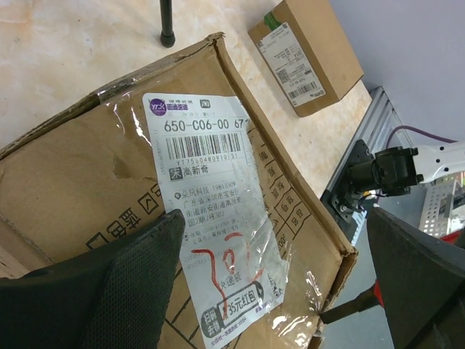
Prompt: Quick one: left or right to back the gripper off from the box at (297, 35)?
Response: Left.

Prompt: When the box at (297, 35) is moved over to the white shipping label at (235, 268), does it end up farther from the camera or closer to it?
Response: Closer.

Prompt: Image-space vertical direction needed to move the white shipping label onto the box at (297, 35): up or down?
Response: Up.

Prompt: Toward which side of the photo does the white shipping label have to be moved to sit in line with the gripper?
Response: Right.

